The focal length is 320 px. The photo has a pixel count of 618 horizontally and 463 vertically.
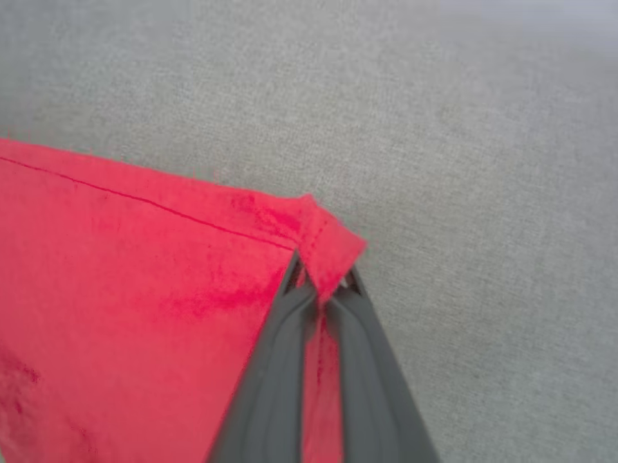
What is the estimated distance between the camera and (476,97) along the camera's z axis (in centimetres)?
23.7

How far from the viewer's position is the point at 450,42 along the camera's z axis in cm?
25.2

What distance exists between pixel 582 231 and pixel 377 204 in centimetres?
14.6

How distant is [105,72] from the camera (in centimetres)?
25.0

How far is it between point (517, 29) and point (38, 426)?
0.472m

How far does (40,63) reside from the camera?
10.08 inches

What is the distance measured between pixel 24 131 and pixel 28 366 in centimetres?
17.8

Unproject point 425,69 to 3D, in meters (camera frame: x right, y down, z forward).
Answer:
(0.093, -0.129, 0.244)

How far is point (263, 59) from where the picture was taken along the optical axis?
0.249 meters

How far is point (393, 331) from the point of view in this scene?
200 millimetres

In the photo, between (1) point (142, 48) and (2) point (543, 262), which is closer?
(2) point (543, 262)

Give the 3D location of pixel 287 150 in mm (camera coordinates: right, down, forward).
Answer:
(-16, -59, 228)

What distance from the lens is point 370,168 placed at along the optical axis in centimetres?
22.3

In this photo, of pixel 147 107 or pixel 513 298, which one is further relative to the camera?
pixel 147 107

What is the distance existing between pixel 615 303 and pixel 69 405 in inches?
14.50

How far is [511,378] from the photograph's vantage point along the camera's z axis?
194 mm

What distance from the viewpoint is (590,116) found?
0.233 meters

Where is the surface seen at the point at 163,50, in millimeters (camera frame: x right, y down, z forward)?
(-120, -149, 254)

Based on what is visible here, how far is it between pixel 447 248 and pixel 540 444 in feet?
0.446

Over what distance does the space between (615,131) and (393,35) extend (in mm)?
192
